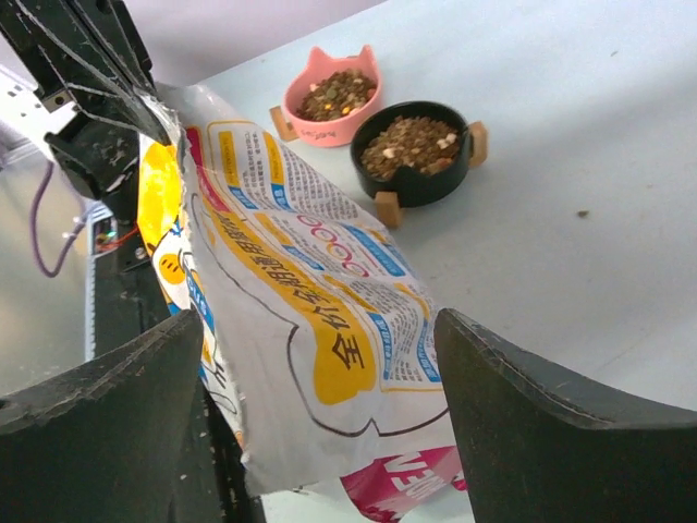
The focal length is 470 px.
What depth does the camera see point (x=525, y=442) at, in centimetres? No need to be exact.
Roughly 9 centimetres.
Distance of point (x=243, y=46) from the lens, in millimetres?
That's 799 millimetres.
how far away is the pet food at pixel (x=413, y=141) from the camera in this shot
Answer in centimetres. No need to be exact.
Its depth is about 52 centimetres.
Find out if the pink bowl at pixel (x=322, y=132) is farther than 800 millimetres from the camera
No.
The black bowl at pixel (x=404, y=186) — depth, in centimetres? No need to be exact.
It's 49 centimetres away.
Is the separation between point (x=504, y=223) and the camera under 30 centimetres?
No.
